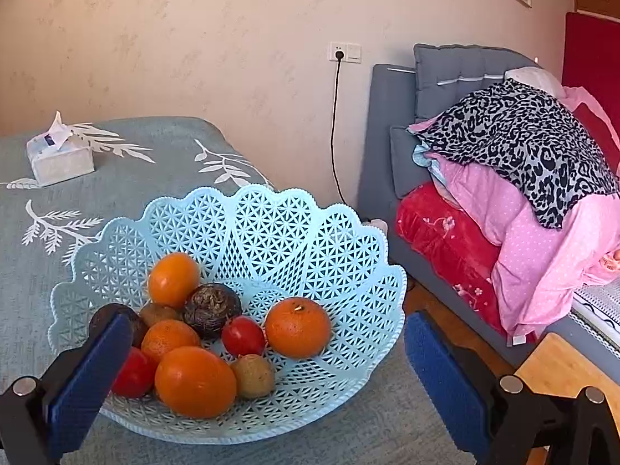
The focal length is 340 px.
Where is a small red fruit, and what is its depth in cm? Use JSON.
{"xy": [242, 334], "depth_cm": 18.9}
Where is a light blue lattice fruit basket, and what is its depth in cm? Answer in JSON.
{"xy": [273, 246], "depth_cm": 27.6}
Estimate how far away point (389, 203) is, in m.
1.503
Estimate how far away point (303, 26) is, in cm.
124.8
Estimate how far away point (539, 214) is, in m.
0.795
